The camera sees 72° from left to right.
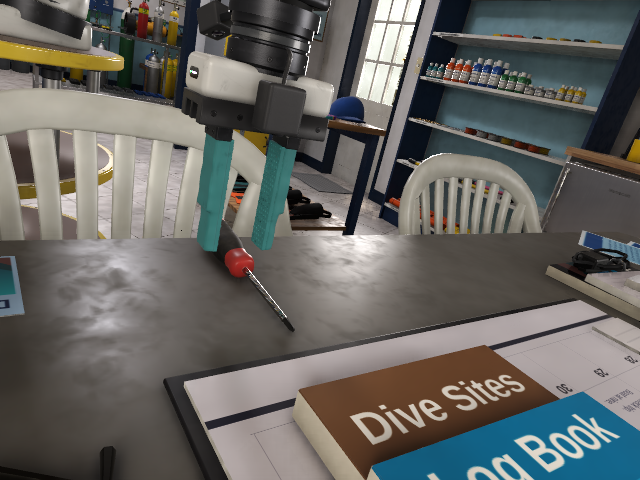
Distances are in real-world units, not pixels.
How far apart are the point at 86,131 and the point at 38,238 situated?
55.9 cm

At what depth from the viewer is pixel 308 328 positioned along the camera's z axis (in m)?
0.403

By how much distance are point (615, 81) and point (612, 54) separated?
0.236 m

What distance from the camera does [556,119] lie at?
2728 millimetres

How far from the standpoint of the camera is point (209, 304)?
1.322 feet

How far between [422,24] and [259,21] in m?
3.772

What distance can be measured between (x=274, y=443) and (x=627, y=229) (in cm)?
212.6

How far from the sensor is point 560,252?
86.9 centimetres

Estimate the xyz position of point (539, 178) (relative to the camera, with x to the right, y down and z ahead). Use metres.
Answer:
(1.395, -0.391, 2.820)

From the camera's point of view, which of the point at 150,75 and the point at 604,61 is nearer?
the point at 604,61

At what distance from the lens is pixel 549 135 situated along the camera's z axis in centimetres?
276.4

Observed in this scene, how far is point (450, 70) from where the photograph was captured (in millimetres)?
3055

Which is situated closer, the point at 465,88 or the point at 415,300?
the point at 415,300

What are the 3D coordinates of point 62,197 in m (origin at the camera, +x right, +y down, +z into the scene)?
(-1.464, -0.242, 2.523)

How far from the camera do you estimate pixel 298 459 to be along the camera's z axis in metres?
0.253

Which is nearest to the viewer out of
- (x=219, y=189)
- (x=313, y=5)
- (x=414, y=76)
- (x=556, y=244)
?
(x=313, y=5)

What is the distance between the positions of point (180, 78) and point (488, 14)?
8.801 ft

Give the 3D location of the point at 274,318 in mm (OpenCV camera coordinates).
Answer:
(-42, 72, 406)

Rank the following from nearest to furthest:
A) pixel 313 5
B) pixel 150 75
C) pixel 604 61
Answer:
pixel 313 5 < pixel 604 61 < pixel 150 75

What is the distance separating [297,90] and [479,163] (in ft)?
2.884

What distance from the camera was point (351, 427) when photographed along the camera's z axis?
0.835 feet

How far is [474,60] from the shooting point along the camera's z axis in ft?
10.513

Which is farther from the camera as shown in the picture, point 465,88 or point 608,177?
point 465,88
